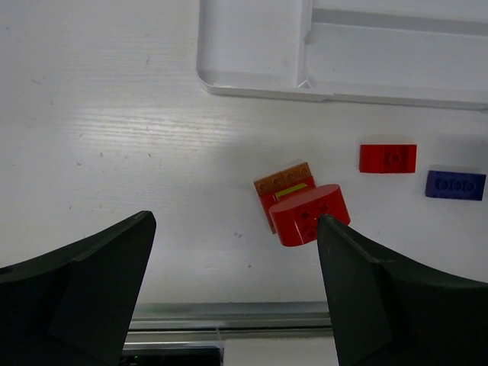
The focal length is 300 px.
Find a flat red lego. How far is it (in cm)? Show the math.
Location: (389, 158)
Edges: (359, 158), (415, 158)
Size in the image = 415 − 359 = 56 px
True size ≈ 6.0 cm
Distance = focal length × true size / size in the image = 300 × 6.0 / 56 = 32.1 cm
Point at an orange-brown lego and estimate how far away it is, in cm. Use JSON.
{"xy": [287, 178], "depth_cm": 32.8}
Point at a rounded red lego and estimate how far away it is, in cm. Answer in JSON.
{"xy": [309, 216], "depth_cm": 23.5}
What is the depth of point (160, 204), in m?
0.333
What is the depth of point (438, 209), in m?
0.356
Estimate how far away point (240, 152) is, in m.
0.331
